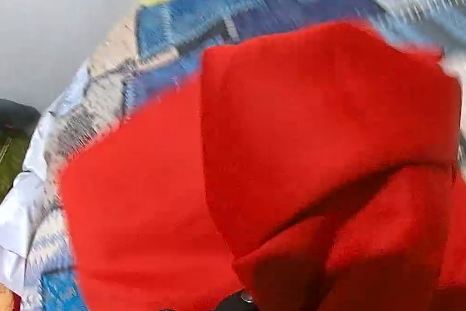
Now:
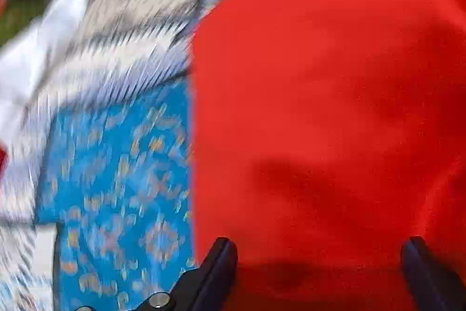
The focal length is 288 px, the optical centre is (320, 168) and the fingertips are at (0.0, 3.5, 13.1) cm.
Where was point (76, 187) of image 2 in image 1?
out of view
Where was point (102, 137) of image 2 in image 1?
[75, 291]
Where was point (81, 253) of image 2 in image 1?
out of view
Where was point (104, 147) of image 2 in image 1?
[78, 298]
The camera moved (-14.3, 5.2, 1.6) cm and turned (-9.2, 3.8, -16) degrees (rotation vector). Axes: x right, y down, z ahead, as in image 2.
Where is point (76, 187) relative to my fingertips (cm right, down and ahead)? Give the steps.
Match in image 1: out of view, so can't triangulate
Depth ≈ 18.2 cm
Right of the camera ≈ -21.0 cm
Down from the camera ≈ 1.6 cm
From the fingertips = (right, down, depth) − fingertips = (-21.0, 1.6, 18.2) − (0.0, 3.5, 13.1) = (-21.0, -1.9, 5.1) cm
Between the fingers? no
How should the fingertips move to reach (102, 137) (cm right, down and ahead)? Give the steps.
Match in image 1: (75, 291)
Lens distortion: too large to triangulate
Depth ≈ 20.8 cm
Right of the camera ≈ -20.0 cm
Down from the camera ≈ -2.9 cm
From the fingertips = (right, down, depth) − fingertips = (-20.0, -2.9, 20.8) − (0.0, 3.5, 13.1) = (-20.0, -6.4, 7.7) cm
Between the fingers? no
